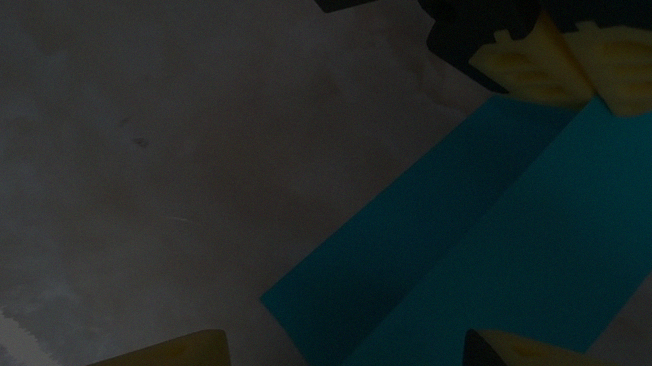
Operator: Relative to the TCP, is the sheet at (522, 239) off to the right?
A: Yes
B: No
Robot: A
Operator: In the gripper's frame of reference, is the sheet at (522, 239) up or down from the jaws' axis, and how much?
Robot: 9 mm up
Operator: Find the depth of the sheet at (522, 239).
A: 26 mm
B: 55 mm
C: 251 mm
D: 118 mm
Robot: D
